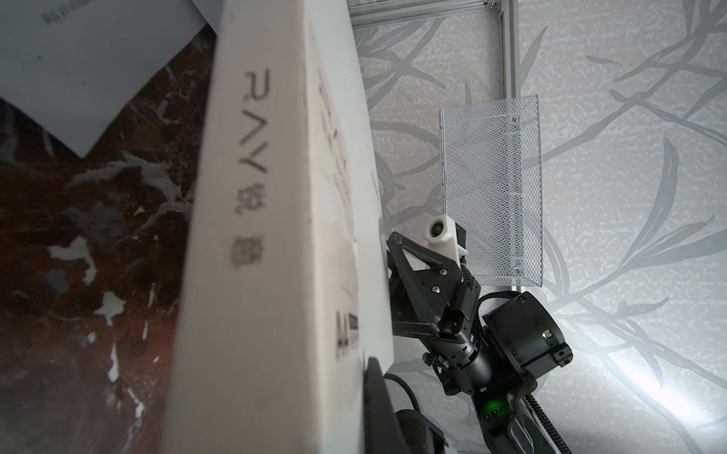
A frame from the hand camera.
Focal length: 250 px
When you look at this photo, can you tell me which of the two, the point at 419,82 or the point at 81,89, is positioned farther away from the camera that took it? The point at 419,82
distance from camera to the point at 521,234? 57.6 cm
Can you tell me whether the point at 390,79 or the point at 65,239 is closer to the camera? The point at 65,239
